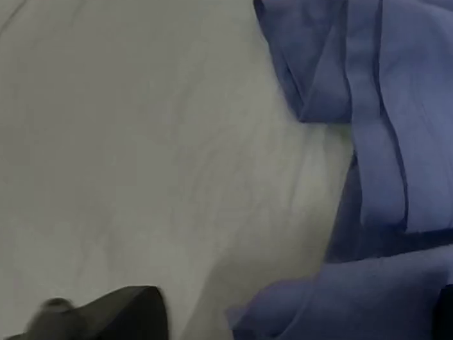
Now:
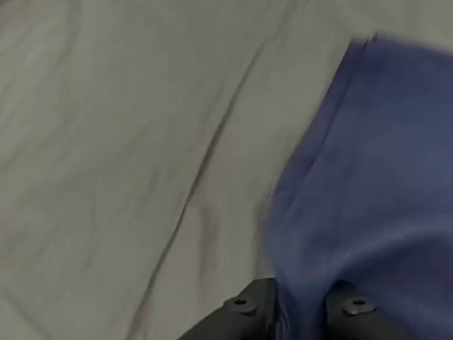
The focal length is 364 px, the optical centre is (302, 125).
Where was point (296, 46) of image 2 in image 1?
out of view
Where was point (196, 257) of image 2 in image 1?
out of view
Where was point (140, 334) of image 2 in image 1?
[9, 26]
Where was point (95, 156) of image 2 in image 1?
out of view
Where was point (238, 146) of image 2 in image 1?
out of view
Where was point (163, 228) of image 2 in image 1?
out of view
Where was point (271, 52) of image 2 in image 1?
out of view
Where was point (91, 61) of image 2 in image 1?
out of view
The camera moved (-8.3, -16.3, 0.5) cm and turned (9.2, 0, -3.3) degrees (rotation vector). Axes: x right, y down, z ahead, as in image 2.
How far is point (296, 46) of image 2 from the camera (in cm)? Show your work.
Same point in image 1: out of view, so can't triangulate
Estimated depth: about 33.0 cm
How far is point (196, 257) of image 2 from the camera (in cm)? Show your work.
Same point in image 1: out of view, so can't triangulate
Estimated depth: about 20.6 cm
